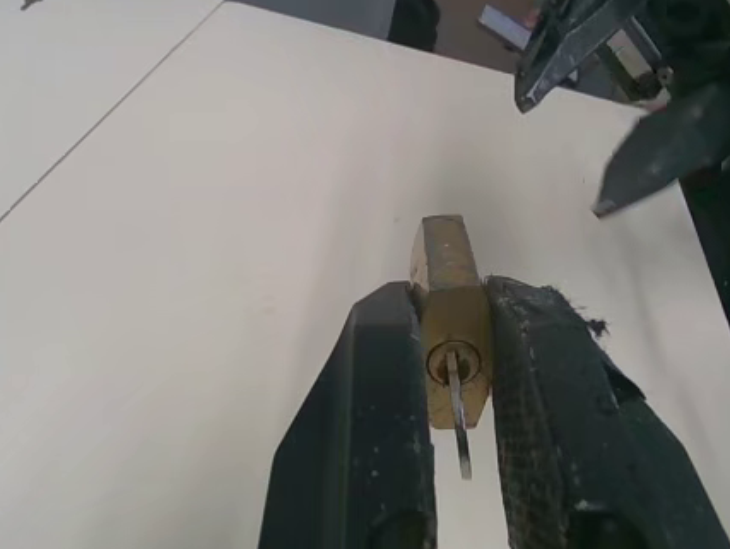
**Who's farther from the camera here, the padlock @ (450, 305) or the surface at (103, 147)? Answer in a sentence.**
I'd go with the surface at (103, 147).

**The surface at (250, 308): how much farther than the key @ (459, 413)? Round it. Tell me briefly.**
Close to 22 cm.

**Could you check which is nearer to the camera, the surface at (700, 421) or the surface at (28, 517)? Answer in a sentence.**
That's the surface at (28, 517).

**How far apart are the surface at (252, 433) and the padlock @ (450, 305) in real space, point to point? Round it. Tell me briefly.**
roughly 19 cm

**Hey, which is nearer the camera, the surface at (7, 407) or the surface at (677, 52)? Tell me briefly.**
Going with the surface at (677, 52).

**Give the depth of the surface at (252, 433) relative to the camera. Round it. Tell me briefly.**
27 cm, roughly.

